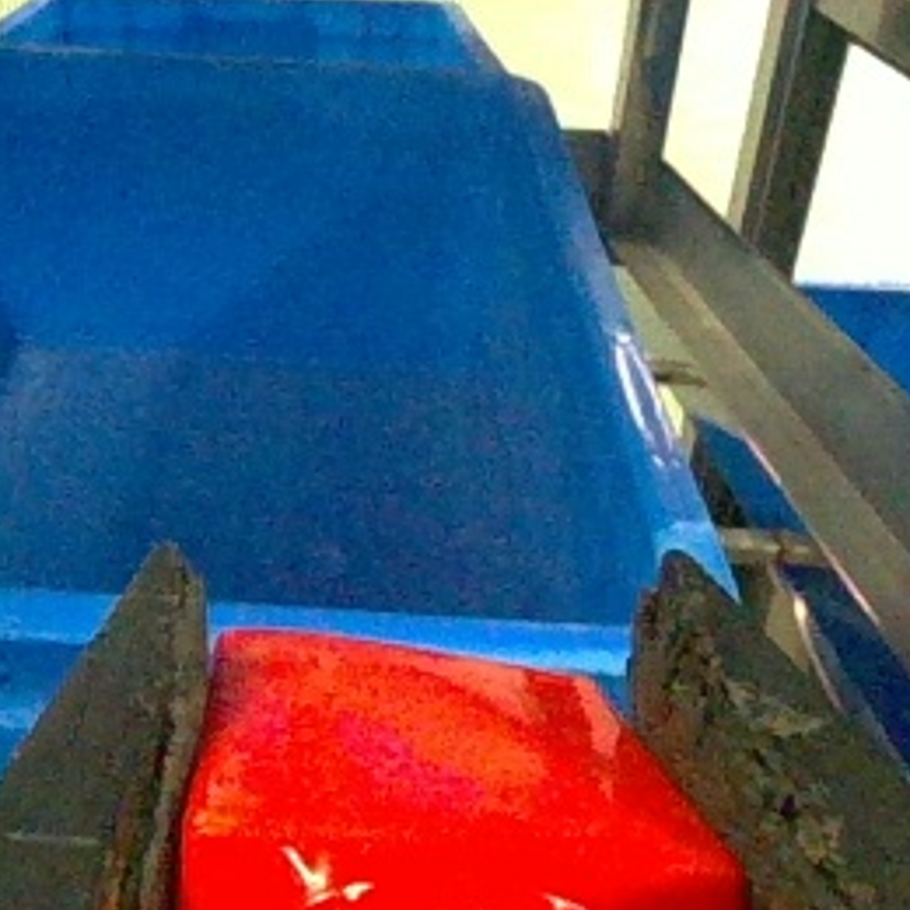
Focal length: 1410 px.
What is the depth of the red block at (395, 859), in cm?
7.6
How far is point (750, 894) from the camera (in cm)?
7.5
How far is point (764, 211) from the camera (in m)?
1.110
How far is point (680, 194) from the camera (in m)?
1.077
